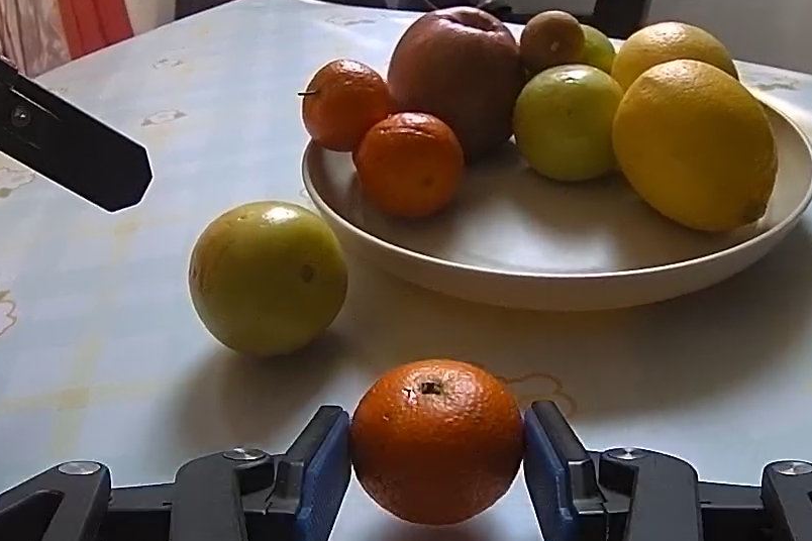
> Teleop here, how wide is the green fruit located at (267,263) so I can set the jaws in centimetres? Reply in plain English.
4.6 centimetres
